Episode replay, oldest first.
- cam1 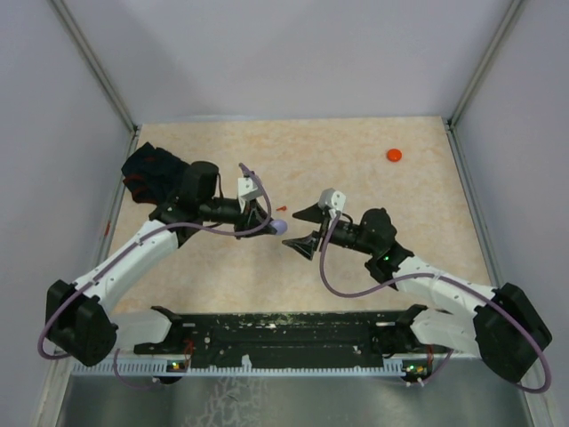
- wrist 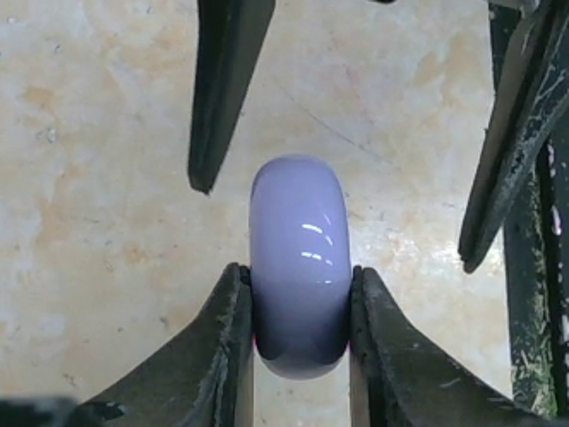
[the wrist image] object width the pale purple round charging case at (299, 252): 0.8 in
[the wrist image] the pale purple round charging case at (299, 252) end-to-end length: 1.8 in
